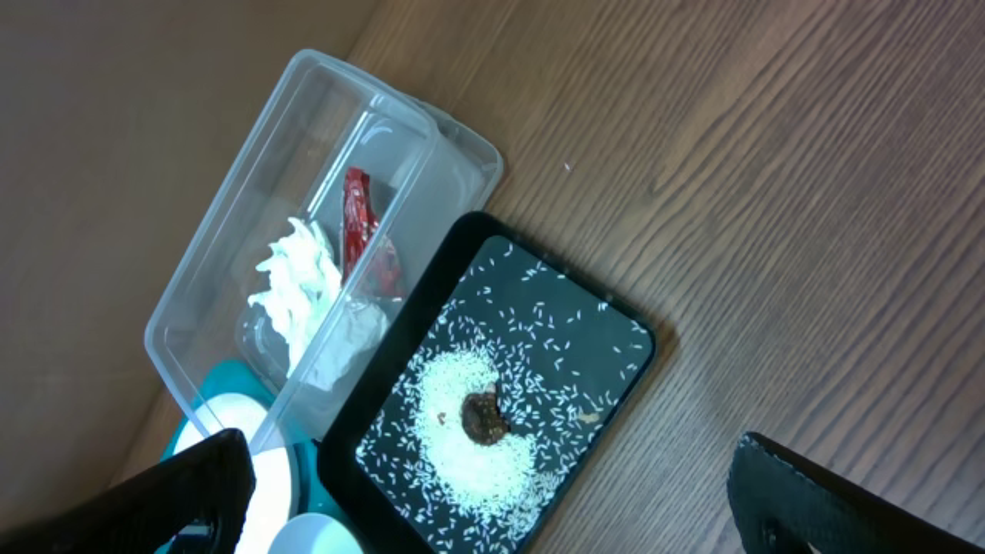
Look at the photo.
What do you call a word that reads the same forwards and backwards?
A palindrome
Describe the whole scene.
A black tray scattered with small white grains and a dark brown lump sits on a wooden surface. Beside it is a clear plastic container holding something white and a red item, with teal and white objects partly visible nearby. Two dark gripper fingers show at the lower edge of the view.
Distance, please: fingertips to the black tray at [599, 333]. Report lengths in centimeters. Round it. Digits only.
30
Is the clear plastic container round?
No, the clear plastic container is rectangular with rounded corners.
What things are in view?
Black tray, white grains, brown lump, clear container, white item, red item, teal and white objects, wooden surface, gripper fingers
